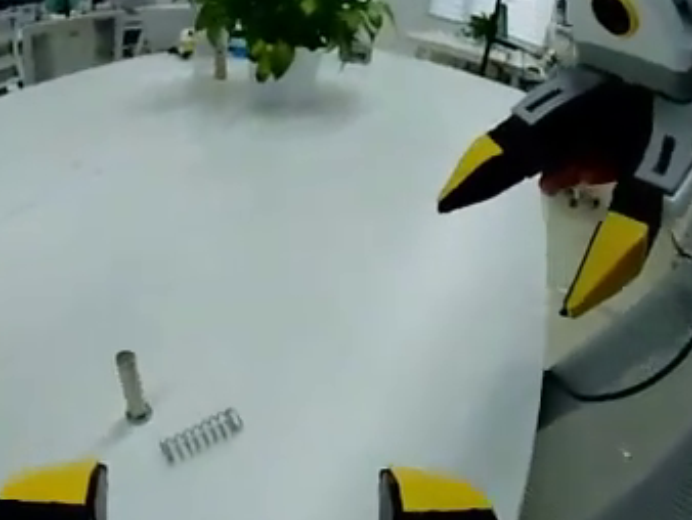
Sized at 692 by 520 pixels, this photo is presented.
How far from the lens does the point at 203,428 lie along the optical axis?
0.243 meters

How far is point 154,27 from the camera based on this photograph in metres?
1.253

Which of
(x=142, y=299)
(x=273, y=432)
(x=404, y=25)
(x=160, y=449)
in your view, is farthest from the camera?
(x=404, y=25)

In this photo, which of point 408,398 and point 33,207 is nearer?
point 408,398

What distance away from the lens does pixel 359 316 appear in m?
0.357

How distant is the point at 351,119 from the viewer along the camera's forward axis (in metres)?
0.798

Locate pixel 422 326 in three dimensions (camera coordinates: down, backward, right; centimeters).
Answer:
(5.5, -36.2, 6.6)

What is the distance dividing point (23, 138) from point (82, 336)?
1.700 feet

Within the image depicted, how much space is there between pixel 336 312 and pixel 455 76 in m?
1.451

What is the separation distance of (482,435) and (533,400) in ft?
0.214

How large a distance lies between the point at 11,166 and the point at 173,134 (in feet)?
0.854

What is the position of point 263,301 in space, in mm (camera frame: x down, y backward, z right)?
(35, -350, -68)

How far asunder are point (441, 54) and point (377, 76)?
227.8 centimetres

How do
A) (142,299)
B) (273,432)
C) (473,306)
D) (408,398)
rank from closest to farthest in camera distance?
(273,432)
(408,398)
(142,299)
(473,306)

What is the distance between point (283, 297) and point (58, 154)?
442mm

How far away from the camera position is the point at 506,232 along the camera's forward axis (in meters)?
0.535

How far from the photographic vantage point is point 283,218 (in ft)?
1.521

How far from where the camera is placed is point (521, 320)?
1.296 feet

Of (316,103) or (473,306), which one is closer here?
(473,306)

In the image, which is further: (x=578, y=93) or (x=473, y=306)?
(x=473, y=306)

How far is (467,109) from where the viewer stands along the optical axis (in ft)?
3.547

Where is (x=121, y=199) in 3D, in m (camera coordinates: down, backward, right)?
(-0.071, -0.441, -0.252)

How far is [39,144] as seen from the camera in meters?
0.542
